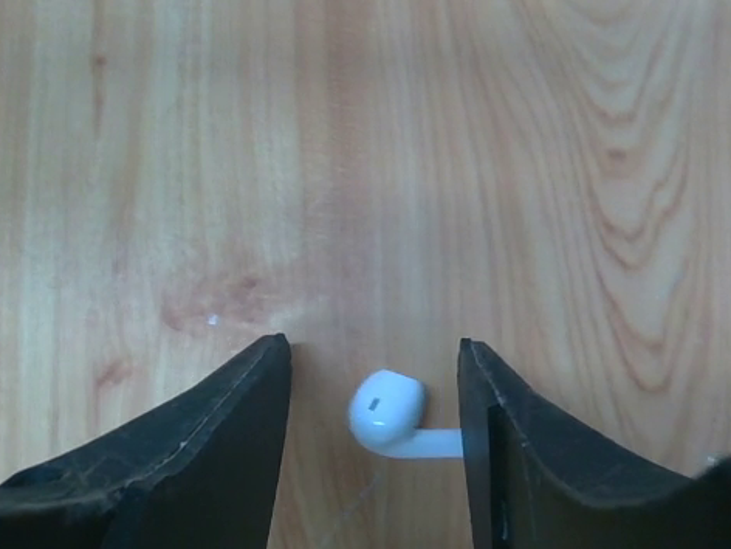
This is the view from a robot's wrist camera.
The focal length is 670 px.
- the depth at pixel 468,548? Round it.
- I'd say 0.15 m.
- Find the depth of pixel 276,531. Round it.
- Depth: 0.15 m.
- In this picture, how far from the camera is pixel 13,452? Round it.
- Around 0.16 m.
